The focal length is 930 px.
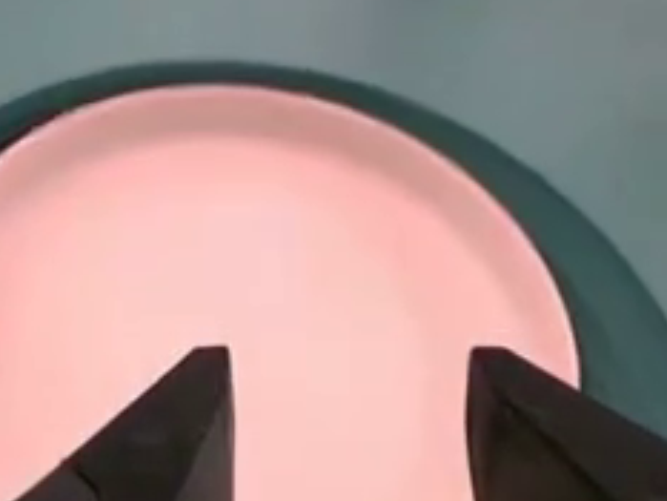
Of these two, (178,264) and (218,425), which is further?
(178,264)

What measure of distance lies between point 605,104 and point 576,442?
365 mm

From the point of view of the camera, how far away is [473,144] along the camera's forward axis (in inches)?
12.74

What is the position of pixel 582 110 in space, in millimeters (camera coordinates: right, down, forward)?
(107, -61, 417)

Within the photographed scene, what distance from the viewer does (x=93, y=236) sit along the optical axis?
278mm

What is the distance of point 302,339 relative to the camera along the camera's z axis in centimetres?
27.5

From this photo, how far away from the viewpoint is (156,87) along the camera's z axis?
12.14 inches

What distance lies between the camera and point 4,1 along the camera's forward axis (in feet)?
1.243

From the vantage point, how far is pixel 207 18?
0.400 m

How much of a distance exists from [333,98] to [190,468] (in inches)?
10.19

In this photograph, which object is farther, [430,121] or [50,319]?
[430,121]

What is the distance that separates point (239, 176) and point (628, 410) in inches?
5.47

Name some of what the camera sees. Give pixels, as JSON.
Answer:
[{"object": "white plate", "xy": [233, 344]}]

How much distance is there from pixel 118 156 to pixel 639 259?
0.199m

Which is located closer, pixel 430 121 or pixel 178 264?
pixel 178 264

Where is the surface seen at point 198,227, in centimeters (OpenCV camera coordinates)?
(-4.3, -0.7, 29.3)

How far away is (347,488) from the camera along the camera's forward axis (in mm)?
242

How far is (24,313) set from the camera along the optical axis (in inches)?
9.93
